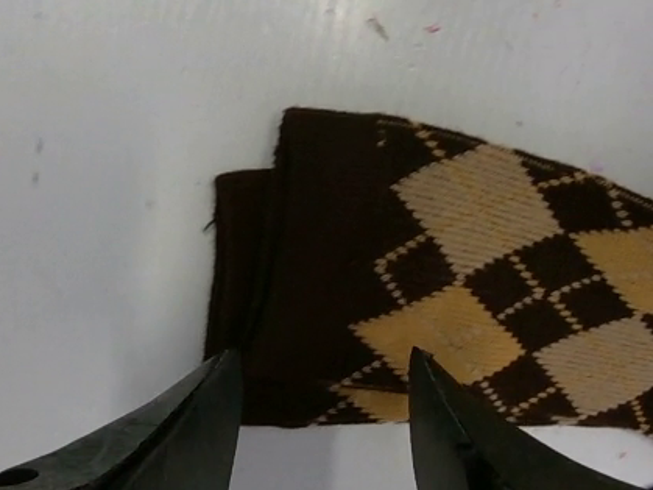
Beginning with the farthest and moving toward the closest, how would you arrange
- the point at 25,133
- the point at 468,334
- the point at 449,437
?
the point at 468,334
the point at 25,133
the point at 449,437

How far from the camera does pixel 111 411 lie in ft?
0.560

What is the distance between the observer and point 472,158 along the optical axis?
0.534ft

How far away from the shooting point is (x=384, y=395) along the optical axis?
0.589 ft

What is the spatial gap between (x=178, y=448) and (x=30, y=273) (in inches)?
3.37

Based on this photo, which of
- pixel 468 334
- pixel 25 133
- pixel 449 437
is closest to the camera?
pixel 449 437

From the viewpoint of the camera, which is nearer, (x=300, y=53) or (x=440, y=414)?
(x=440, y=414)

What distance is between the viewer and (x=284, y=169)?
0.158 m

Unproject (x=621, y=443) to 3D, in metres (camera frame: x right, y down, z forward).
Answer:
(0.106, 0.071, 0.211)

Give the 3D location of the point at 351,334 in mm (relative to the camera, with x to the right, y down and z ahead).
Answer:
(7, 25, 170)

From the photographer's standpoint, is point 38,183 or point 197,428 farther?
point 38,183

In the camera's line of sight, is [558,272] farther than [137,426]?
Yes

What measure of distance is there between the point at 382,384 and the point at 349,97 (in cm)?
8.1

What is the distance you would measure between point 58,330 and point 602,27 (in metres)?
0.169

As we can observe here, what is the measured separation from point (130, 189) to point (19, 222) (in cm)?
2.8

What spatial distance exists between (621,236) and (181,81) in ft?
0.413

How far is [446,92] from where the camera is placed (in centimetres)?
16.8

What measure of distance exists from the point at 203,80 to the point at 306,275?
55 millimetres

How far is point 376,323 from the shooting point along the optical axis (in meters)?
0.171

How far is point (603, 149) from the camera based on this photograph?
181 millimetres

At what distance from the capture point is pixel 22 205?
0.503 feet

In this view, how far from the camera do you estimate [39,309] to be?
0.525ft

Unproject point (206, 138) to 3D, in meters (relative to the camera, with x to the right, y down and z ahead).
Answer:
(-0.030, -0.027, 0.158)
